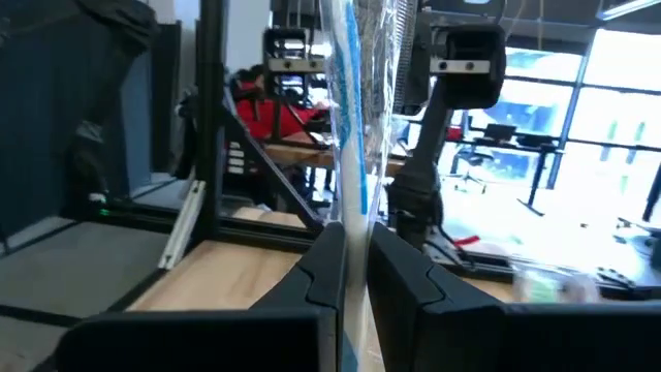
<question>Camera distance of point (184,81)?
(A) 7.2 meters
(B) 29.6 meters
(C) 14.6 meters
(D) 3.5 meters</question>
<answer>D</answer>
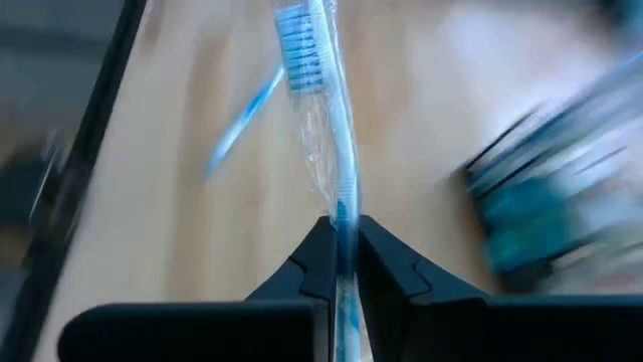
<question>Camera distance of point (290,203)?
(A) 0.3 meters
(B) 0.5 meters</question>
<answer>A</answer>
